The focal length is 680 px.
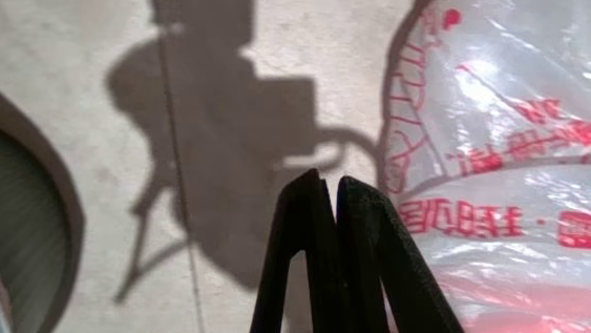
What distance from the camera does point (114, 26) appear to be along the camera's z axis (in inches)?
20.46

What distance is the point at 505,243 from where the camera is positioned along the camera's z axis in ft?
1.447

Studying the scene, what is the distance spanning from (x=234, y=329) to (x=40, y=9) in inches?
11.66

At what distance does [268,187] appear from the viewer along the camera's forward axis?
0.549 meters

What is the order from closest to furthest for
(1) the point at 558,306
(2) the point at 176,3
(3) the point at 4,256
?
1. (3) the point at 4,256
2. (1) the point at 558,306
3. (2) the point at 176,3

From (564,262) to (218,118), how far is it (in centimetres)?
27.3

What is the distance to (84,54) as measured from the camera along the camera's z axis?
52.1 cm

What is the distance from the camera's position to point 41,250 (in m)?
0.454

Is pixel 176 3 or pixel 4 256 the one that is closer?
pixel 4 256

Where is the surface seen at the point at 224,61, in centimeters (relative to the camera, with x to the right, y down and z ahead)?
(-5.6, -8.0, 53.0)

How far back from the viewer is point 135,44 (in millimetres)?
523

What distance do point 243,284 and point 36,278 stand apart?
0.184 meters

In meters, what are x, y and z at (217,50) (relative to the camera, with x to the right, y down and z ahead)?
(-0.060, -0.088, 0.529)

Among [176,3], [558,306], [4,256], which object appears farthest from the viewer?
[176,3]

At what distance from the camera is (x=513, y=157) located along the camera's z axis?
44.9 centimetres

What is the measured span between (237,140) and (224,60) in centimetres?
6.2

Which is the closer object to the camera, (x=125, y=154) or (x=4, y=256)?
(x=4, y=256)

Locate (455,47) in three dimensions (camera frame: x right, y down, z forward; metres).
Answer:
(0.103, -0.076, 0.448)

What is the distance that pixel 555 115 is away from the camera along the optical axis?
17.76 inches

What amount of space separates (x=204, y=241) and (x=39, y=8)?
21.7 cm

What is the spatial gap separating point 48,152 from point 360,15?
0.265m

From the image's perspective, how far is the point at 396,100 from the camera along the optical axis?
1.653 ft

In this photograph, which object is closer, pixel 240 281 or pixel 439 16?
pixel 439 16
